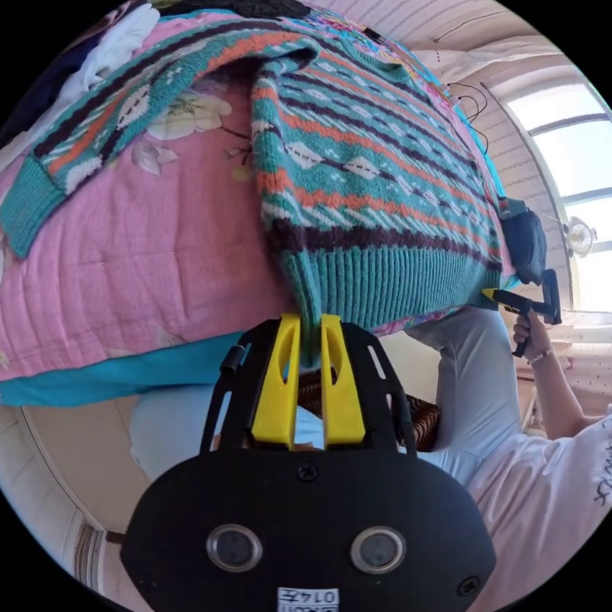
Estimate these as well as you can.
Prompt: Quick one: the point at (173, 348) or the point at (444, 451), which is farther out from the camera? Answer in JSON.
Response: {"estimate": "point at (444, 451)"}

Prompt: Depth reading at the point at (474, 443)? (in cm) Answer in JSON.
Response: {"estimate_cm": 31.4}

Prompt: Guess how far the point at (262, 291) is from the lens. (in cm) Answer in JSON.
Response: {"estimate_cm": 18.8}

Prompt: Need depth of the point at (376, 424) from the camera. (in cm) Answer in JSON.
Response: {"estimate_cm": 6.2}

